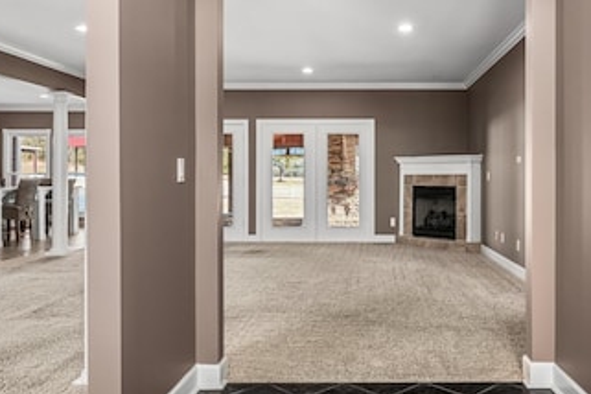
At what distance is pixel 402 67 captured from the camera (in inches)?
298

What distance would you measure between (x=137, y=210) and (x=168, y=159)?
400 millimetres

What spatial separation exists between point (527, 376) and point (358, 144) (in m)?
6.60

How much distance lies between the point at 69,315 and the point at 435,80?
20.6 feet

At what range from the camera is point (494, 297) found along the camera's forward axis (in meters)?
4.78

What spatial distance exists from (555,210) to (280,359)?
1795mm

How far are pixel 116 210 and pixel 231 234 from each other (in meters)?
7.53

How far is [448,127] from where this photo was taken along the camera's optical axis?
346 inches

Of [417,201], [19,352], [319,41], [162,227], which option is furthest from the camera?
[417,201]

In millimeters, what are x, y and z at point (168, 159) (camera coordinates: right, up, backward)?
(-555, 173, -2523)

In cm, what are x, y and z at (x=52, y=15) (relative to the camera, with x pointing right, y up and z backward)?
(-236, 180, -563)

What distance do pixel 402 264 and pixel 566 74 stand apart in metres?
4.53

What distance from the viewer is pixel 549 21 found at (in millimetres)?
2612

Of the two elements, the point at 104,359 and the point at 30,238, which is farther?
the point at 30,238

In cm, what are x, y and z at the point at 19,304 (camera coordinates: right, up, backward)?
(-234, -92, -502)

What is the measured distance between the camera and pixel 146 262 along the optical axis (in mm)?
2285

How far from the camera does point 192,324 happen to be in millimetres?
2847

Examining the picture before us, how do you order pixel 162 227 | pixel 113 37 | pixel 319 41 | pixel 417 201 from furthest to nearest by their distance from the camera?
pixel 417 201 > pixel 319 41 > pixel 162 227 > pixel 113 37

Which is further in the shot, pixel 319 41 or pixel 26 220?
pixel 26 220

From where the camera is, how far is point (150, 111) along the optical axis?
2315mm

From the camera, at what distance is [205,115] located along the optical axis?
287cm

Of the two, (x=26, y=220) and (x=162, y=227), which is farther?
(x=26, y=220)

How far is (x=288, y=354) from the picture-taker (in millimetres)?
3402
